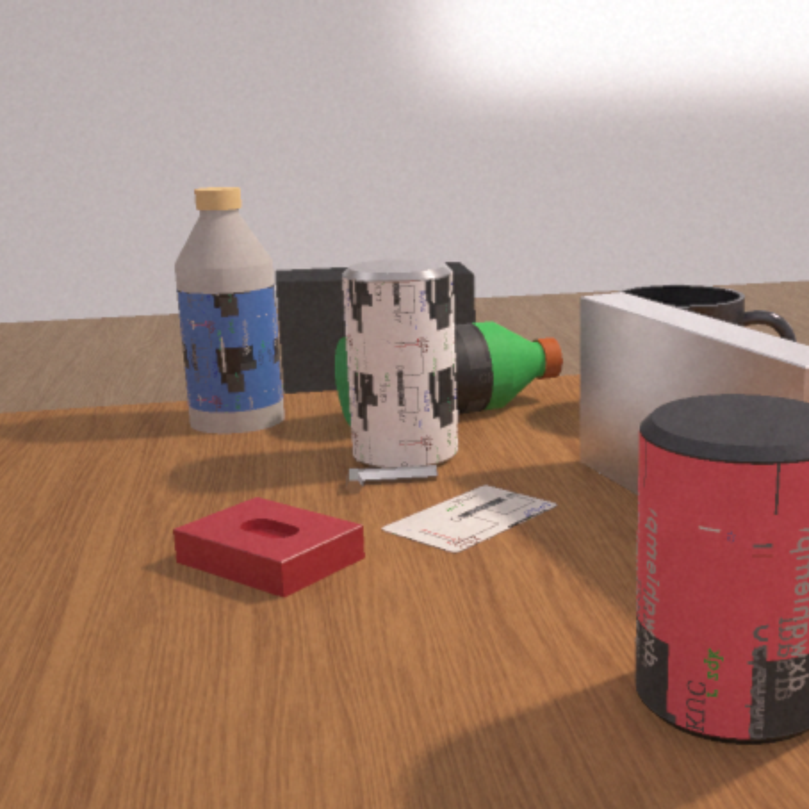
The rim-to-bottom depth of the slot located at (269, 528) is 0.6 cm.
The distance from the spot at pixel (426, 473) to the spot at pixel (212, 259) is 21.5 cm.
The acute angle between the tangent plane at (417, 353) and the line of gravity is 0 degrees.
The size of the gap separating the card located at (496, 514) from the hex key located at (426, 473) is 2.8 cm.
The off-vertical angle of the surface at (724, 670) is 0 degrees.
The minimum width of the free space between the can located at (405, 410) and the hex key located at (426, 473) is 0.8 cm.
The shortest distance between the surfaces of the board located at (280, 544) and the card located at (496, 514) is 3.1 cm.
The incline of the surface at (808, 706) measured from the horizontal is 90 degrees.
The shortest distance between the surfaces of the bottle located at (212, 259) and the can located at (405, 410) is 9.2 cm.
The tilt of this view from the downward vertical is 75 degrees.
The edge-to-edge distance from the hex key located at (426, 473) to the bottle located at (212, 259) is 13.6 cm.
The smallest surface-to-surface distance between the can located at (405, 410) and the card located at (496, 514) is 4.4 cm.
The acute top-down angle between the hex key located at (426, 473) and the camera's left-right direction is 2 degrees.
